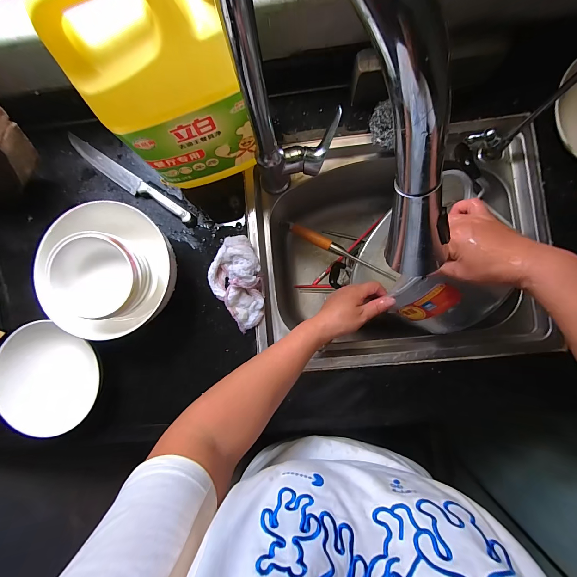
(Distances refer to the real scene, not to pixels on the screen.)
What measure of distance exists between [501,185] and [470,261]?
29.0cm

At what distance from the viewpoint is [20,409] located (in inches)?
17.15

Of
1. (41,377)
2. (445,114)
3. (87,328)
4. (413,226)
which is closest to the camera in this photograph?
(445,114)

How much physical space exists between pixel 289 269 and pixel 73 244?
40.1 cm

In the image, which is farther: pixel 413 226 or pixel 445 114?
pixel 413 226

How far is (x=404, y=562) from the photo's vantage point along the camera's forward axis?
0.642ft

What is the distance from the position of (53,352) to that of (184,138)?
1.329 feet

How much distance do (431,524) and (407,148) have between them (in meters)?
0.266

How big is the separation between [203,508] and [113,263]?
367mm

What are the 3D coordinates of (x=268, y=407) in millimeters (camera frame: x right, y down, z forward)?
(-25, 147, 345)

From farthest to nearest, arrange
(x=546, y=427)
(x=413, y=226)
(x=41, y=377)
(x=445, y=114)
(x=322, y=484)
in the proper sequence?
(x=546, y=427) → (x=41, y=377) → (x=322, y=484) → (x=413, y=226) → (x=445, y=114)

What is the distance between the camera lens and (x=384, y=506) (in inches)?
9.05

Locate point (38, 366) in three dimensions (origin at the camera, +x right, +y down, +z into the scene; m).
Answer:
(-0.406, 0.127, 0.454)

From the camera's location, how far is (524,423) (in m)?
0.609

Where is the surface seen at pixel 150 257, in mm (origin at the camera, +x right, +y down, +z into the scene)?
(-217, -48, 439)

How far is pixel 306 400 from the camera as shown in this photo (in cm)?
59.9

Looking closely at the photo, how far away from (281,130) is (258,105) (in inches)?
8.13

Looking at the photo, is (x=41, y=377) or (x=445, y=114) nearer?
(x=445, y=114)

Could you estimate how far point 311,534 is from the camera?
0.199 meters

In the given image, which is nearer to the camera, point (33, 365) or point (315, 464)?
point (315, 464)

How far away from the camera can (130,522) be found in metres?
0.198

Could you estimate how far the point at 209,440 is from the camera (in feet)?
0.939

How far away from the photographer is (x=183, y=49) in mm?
274
